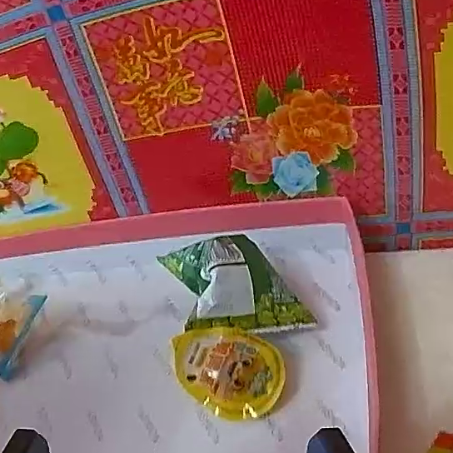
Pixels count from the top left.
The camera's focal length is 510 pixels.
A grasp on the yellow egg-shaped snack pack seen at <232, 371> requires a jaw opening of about 1.8 inches.
